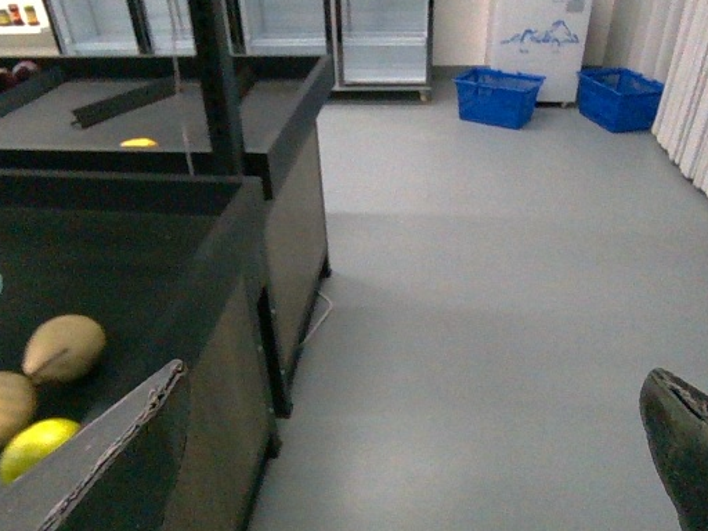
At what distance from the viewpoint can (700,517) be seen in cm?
8.2

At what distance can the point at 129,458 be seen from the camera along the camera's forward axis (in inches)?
3.08

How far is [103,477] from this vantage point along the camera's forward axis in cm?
7.3

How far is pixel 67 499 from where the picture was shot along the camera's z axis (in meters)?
0.067

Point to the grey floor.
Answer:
[508,282]

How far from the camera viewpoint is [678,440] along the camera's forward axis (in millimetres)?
86

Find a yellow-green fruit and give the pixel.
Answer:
[39,441]

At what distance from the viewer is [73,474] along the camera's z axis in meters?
0.071

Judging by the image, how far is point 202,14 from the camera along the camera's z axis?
82.6 cm
